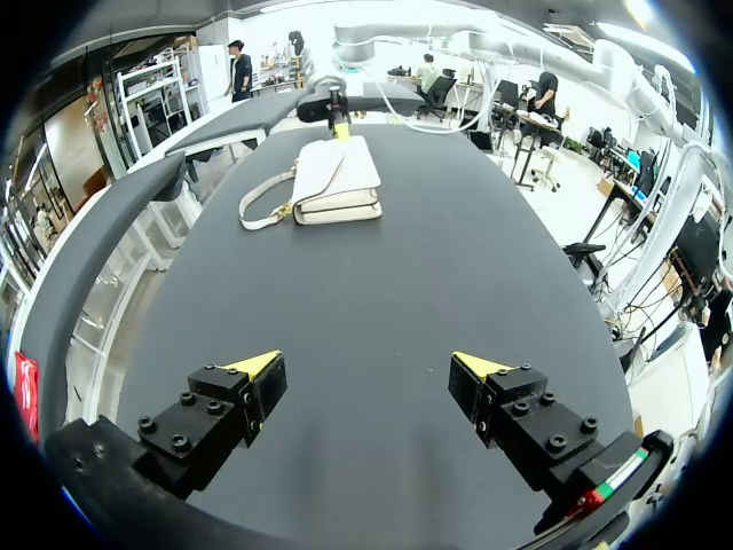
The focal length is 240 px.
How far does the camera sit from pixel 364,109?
129.9cm
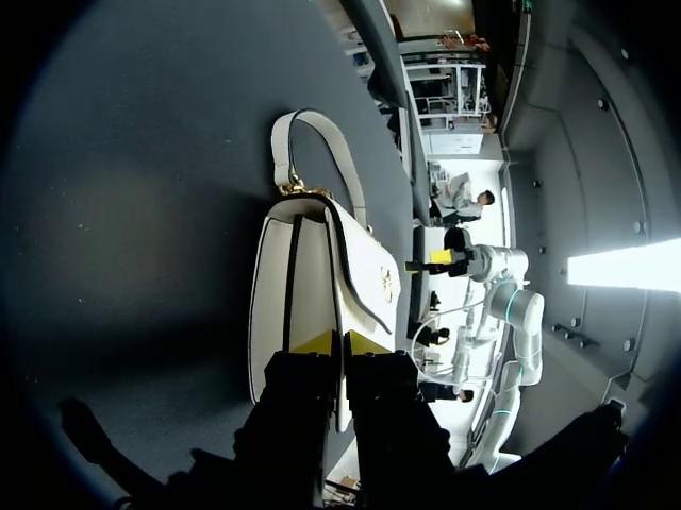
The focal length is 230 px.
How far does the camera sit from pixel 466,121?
351.2cm
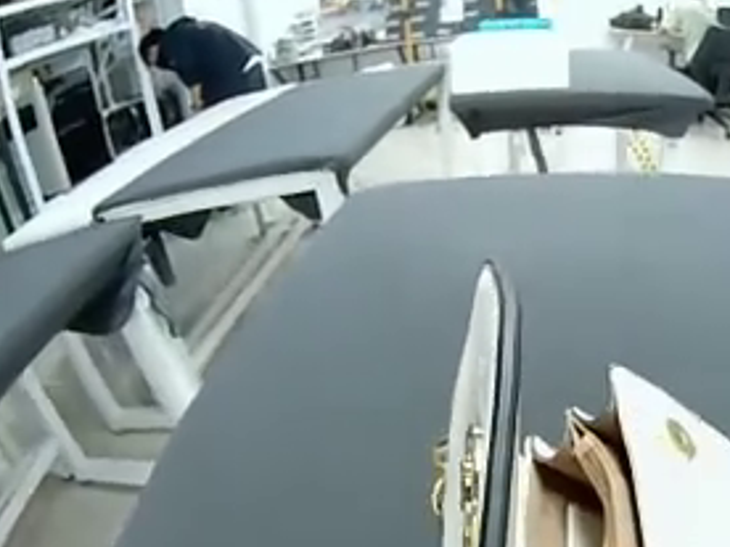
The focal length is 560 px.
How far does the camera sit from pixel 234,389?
46.5cm
